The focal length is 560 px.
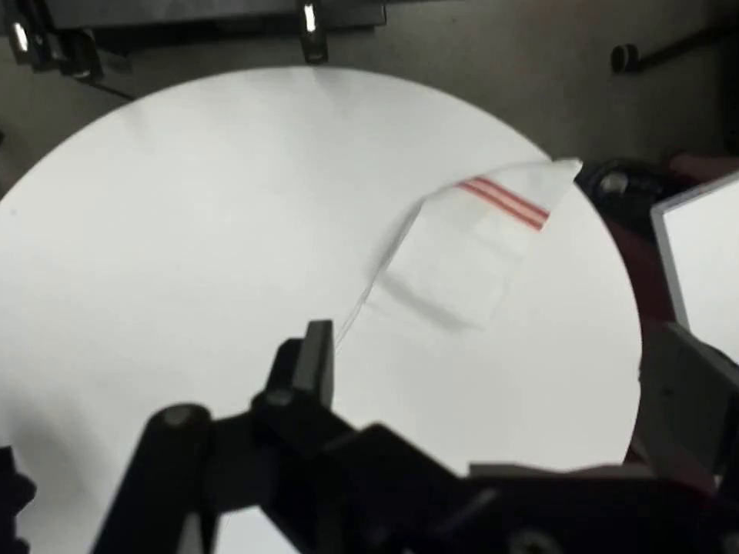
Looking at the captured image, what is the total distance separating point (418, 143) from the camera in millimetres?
637

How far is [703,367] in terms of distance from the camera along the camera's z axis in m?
0.133

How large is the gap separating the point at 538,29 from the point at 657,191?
1.643 feet

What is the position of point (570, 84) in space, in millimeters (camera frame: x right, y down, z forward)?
(487, -469, 1364)

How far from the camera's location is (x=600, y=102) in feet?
4.541

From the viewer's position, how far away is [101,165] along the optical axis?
0.608m

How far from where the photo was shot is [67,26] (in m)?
0.433

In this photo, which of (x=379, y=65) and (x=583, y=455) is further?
(x=379, y=65)

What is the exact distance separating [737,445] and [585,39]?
1449mm

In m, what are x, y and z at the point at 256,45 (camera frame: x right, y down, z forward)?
(-0.250, -0.517, 1.263)

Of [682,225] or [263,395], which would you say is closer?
[263,395]

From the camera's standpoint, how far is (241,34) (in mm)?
1230

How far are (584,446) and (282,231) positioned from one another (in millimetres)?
517

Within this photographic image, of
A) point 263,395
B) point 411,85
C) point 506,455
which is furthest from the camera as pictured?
point 506,455

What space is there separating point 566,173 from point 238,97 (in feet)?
1.218

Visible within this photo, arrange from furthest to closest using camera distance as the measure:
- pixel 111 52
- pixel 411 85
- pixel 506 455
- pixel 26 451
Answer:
pixel 111 52
pixel 506 455
pixel 26 451
pixel 411 85

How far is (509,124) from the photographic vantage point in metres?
1.374

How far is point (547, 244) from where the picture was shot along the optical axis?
2.248 feet

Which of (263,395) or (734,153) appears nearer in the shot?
(263,395)

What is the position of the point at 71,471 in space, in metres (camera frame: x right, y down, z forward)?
(-0.371, 0.243, 0.711)

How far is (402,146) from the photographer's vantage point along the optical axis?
25.06 inches

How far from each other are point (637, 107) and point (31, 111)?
1.422 metres

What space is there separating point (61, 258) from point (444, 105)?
1.502 ft
